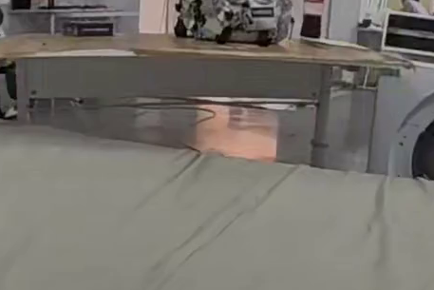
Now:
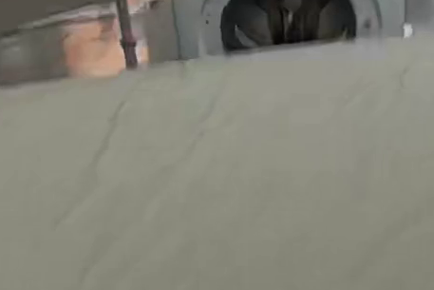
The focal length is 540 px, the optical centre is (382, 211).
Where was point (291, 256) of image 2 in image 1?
out of view
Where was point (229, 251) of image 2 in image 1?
out of view
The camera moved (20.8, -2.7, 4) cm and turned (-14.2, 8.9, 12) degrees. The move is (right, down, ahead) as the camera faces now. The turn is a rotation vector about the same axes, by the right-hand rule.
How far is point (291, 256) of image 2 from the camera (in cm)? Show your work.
In image 1: out of view, so can't triangulate
Estimated depth ≈ 39.2 cm
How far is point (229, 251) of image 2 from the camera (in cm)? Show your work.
In image 1: out of view, so can't triangulate
Estimated depth ≈ 39.5 cm
